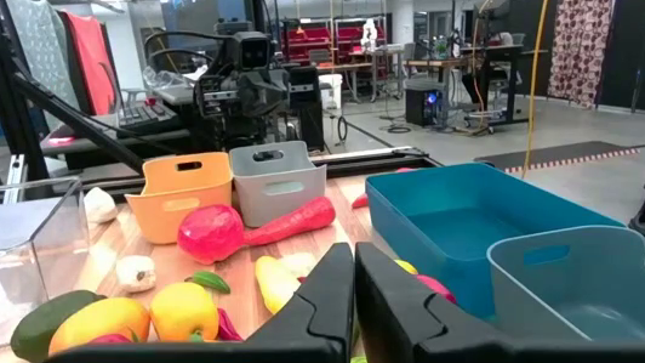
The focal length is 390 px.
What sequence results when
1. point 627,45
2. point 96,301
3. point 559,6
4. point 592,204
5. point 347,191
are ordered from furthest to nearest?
point 559,6, point 627,45, point 592,204, point 347,191, point 96,301

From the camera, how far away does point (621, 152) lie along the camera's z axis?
3.866 m

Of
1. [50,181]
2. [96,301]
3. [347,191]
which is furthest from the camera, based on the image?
[347,191]

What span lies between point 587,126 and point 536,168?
1.945 m

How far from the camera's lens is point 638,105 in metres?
5.277

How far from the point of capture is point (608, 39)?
539.9cm

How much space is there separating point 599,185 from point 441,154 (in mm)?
1391

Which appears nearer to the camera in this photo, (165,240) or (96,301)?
(96,301)

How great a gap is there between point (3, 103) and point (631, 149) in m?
4.851

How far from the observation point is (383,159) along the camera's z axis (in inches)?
32.95

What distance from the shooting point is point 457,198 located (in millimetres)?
602

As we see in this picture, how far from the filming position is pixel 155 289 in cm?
43.3

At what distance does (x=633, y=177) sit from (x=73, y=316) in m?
3.974

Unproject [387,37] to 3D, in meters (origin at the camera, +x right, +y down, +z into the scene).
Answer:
(0.856, -1.907, 5.315)

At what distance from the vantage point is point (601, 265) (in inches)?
13.67

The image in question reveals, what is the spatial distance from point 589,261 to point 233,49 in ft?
1.686

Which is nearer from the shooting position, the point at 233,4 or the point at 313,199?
the point at 313,199

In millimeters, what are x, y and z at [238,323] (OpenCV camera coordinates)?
(-80, 134, 369)

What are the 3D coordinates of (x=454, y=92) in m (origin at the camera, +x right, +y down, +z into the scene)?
(1.816, -1.220, 5.537)

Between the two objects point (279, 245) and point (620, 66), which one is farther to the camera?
point (620, 66)

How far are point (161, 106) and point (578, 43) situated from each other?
250.92 inches

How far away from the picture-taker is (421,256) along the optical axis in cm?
39.3

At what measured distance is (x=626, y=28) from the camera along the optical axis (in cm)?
520.9
